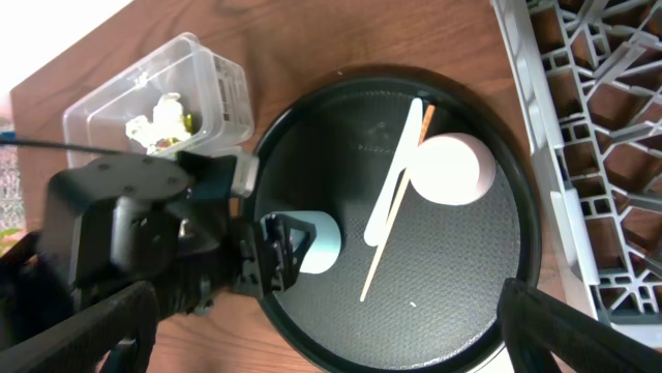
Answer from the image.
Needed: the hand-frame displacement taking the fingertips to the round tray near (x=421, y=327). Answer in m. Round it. 0.10 m right, 0.23 m down and 0.20 m forward
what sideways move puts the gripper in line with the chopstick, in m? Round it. 0.11 m right
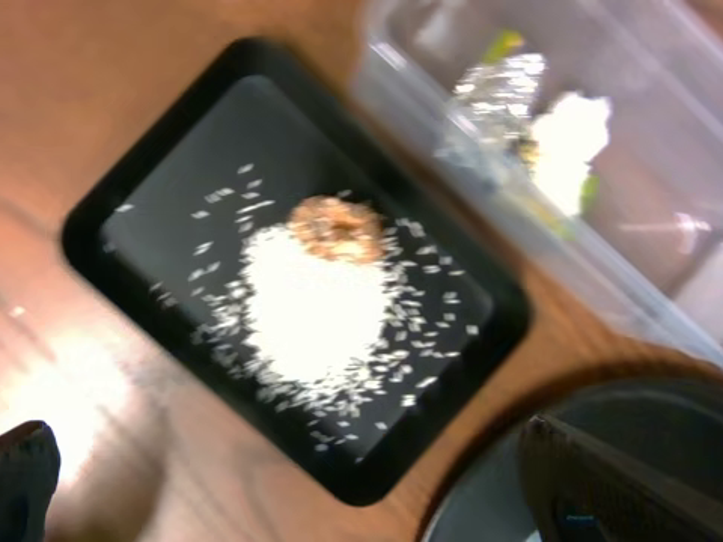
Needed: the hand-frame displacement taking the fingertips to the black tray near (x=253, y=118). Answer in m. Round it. 0.02 m left, 0.02 m up and 0.28 m forward
